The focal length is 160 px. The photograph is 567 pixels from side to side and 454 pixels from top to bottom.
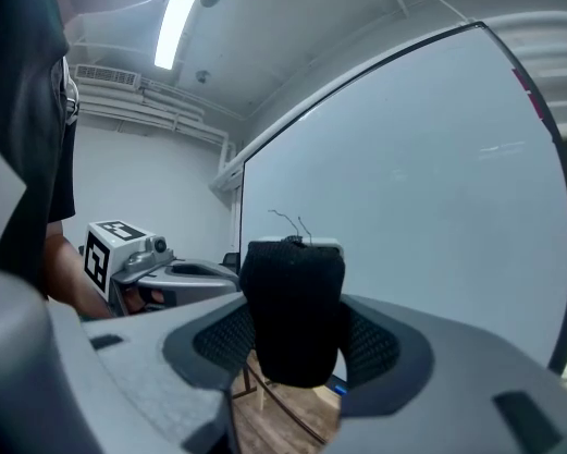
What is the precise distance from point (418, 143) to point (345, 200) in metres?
0.23

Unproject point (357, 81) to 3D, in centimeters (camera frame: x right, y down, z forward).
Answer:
(22.1, -45.6, 36.9)

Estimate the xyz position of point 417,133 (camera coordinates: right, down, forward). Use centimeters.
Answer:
(29.1, -20.5, 25.8)

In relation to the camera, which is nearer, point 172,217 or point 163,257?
point 163,257

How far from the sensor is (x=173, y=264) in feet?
0.65

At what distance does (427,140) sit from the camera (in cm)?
24.3

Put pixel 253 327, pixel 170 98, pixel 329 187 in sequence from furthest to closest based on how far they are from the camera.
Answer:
pixel 170 98, pixel 329 187, pixel 253 327

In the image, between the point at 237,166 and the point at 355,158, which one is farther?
the point at 237,166

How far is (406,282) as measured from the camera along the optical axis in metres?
0.29

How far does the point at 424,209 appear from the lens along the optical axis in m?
0.26

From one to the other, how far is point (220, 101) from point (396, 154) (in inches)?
115.45

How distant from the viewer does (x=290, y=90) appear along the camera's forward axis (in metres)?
1.78

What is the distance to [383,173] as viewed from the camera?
1.093 ft

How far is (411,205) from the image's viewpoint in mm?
284

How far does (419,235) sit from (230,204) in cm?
287.8

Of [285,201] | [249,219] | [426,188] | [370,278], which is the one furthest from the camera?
[249,219]

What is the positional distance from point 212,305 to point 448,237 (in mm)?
377

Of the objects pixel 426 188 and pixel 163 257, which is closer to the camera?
pixel 163 257

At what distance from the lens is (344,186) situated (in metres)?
0.43

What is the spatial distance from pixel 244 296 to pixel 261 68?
8.476ft

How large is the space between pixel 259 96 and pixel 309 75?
37.18 inches

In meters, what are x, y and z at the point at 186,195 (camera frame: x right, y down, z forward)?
(-1.542, -0.478, 2.421)

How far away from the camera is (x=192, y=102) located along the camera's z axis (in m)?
2.01
